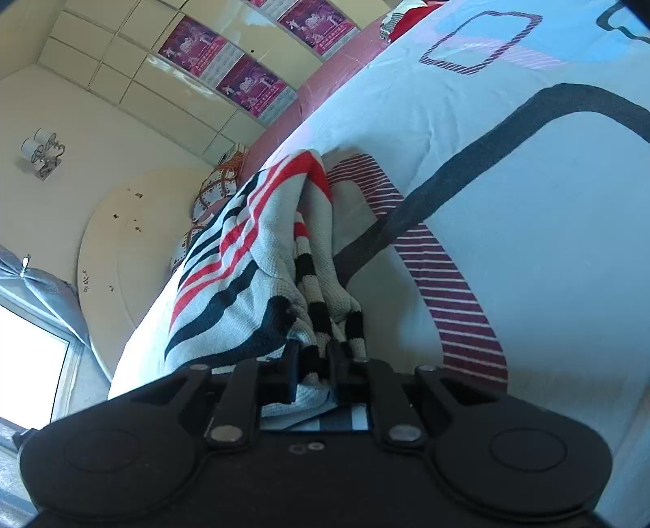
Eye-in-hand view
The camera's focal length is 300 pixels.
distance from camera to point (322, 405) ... 0.124 metres
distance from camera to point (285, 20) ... 1.638 metres
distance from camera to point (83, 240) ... 1.167 metres
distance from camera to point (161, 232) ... 1.595 metres
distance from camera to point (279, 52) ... 1.831 metres
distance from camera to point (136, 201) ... 1.559 metres
